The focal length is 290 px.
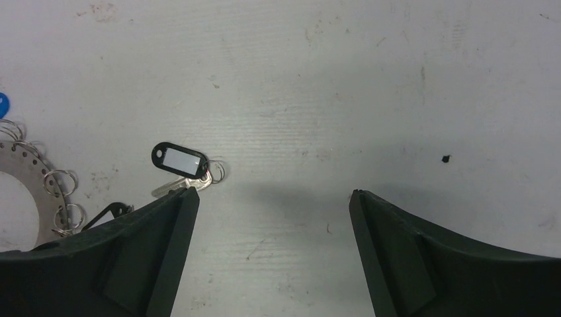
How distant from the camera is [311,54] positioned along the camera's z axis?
0.701ft

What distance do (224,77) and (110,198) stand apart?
139 mm

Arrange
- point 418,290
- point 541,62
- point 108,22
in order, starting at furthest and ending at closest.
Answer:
point 108,22 → point 541,62 → point 418,290

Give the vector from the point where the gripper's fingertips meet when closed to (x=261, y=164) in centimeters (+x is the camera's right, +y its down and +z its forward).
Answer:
(-1.0, -1.3, 7.0)

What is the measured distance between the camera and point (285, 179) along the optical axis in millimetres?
217

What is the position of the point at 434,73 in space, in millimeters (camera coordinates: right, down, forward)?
(110, -60, 202)

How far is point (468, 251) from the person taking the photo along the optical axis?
6.5 centimetres

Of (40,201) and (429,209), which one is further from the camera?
(40,201)

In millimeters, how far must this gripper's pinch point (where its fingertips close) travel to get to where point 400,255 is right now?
73

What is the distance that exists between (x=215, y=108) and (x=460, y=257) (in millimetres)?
194

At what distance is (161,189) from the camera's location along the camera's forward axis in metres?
0.230

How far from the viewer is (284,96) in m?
0.217

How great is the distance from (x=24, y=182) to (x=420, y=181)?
1.071 feet

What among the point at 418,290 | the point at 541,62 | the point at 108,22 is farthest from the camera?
the point at 108,22

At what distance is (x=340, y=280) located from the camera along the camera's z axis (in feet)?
0.694

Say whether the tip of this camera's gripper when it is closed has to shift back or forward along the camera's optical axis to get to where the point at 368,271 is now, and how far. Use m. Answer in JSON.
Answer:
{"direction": "back", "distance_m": 0.027}

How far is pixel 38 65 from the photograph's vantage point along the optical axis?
0.810 ft

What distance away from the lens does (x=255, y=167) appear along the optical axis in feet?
0.722

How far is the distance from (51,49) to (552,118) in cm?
39.0

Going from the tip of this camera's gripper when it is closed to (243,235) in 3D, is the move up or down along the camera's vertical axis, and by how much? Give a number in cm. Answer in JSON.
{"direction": "down", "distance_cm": 4.1}

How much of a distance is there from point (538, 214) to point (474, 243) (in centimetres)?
16.9

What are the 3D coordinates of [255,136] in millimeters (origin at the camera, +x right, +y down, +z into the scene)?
(-18, -17, 220)

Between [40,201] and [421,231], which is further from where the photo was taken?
[40,201]

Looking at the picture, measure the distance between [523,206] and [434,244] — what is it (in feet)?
0.573

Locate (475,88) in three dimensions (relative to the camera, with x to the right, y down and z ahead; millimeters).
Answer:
(138, -48, 198)

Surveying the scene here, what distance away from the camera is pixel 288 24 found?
216mm

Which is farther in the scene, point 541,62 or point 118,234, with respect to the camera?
point 541,62
